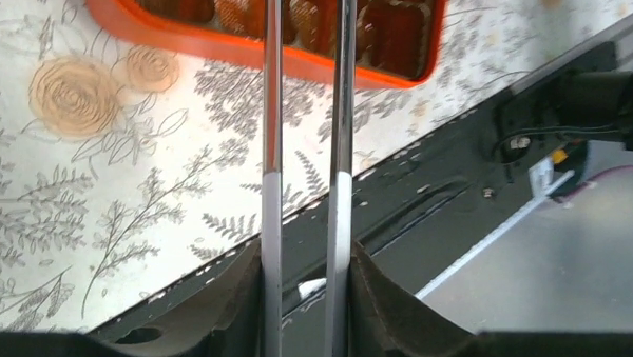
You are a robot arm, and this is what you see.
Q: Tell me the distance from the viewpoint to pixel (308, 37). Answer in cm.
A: Maybe 27.6 cm.
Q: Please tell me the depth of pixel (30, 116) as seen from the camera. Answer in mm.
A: About 214 mm.
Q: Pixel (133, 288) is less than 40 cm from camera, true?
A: Yes
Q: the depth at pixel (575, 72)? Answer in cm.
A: The camera is 43.0 cm from pixel (575, 72).
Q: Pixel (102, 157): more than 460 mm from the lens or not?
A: No
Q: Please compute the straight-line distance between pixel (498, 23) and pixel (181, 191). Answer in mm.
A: Roughly 298 mm.
